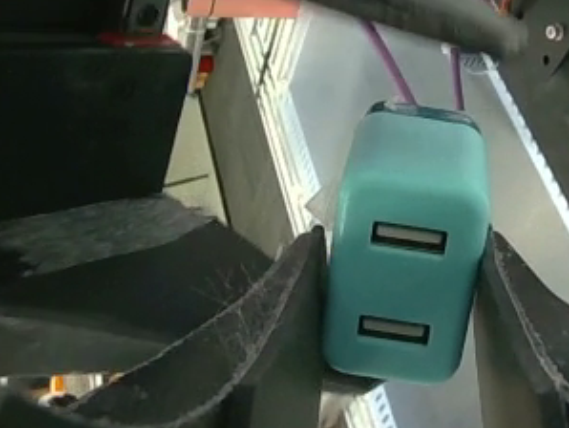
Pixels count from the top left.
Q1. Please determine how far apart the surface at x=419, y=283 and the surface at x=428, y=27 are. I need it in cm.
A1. About 4.2 cm.

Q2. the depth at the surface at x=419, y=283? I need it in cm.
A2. 12.3 cm from the camera.

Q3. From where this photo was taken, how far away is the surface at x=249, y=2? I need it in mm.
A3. The surface at x=249, y=2 sits about 836 mm away.

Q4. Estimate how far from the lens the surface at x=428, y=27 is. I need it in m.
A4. Somewhere near 0.115 m.

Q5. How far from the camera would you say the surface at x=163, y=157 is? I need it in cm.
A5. The depth is 19.1 cm.

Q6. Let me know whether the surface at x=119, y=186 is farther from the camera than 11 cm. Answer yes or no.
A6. Yes.

